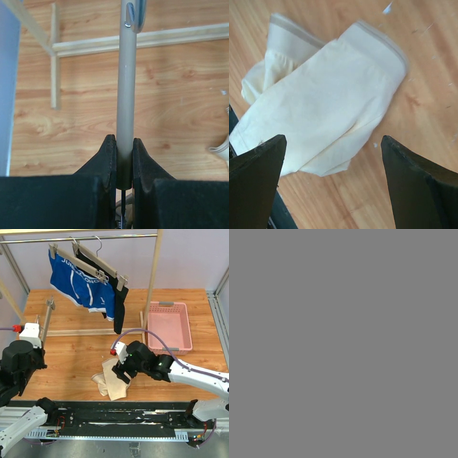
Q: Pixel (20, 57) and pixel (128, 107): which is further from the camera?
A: pixel (20, 57)
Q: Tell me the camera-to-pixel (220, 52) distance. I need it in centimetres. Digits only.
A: 45.5
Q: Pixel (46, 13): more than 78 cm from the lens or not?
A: no
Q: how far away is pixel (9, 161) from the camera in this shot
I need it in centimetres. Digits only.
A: 47.3
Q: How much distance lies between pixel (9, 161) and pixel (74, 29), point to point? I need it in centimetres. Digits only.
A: 34.8
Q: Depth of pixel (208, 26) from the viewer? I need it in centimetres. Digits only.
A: 42.4
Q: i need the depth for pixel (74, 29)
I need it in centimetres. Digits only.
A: 52.4
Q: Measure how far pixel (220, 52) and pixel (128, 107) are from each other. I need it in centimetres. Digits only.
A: 43.4
